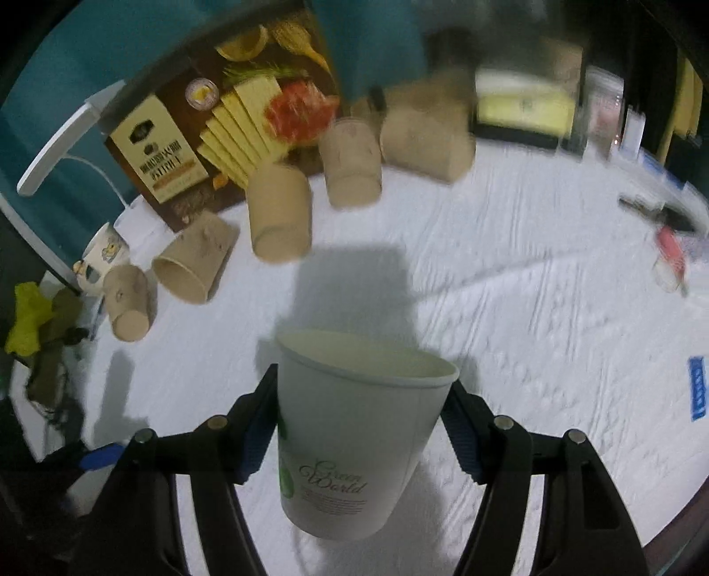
Operator: Distance of the white cup @ x=355, y=443 from the lens? Answer in inches.
Robot: around 2.9 inches
Operator: Depth estimate for the spot at pixel x=303, y=485, please. Answer in inches.
Robot: around 3.1 inches
Operator: Estimate depth: the spot at pixel x=489, y=379. Answer in inches.
Robot: around 6.1 inches
